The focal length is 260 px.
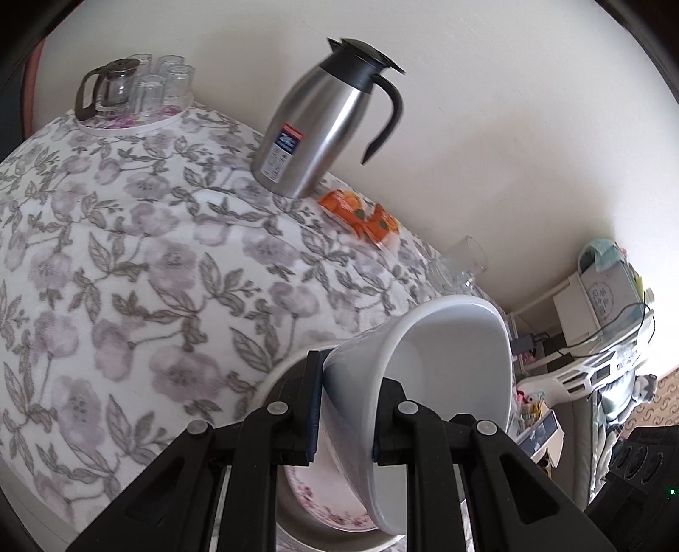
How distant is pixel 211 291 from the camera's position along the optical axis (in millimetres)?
267

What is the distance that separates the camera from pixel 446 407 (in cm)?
15.0

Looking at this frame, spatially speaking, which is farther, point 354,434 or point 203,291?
point 203,291

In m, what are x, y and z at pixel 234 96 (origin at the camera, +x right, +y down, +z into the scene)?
(-0.223, -0.421, 0.409)

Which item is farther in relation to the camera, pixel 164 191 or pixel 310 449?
pixel 164 191

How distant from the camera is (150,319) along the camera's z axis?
21.5 cm

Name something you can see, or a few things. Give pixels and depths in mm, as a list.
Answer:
- bowl [449,382]: 151 mm
- floral tablecloth [127,263]: 218 mm

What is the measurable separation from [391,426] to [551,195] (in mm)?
676

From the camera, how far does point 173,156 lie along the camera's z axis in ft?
1.031

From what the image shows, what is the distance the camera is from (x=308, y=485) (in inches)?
7.42

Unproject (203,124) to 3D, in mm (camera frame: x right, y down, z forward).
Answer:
(-265, -329, 382)

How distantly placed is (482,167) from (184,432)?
0.610 metres

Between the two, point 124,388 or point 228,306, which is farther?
point 228,306

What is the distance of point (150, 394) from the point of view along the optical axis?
7.23 inches

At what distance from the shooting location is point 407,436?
0.069 metres

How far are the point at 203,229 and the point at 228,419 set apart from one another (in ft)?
0.735

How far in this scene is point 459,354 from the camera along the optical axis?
0.468 feet

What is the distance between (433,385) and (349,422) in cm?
10.0
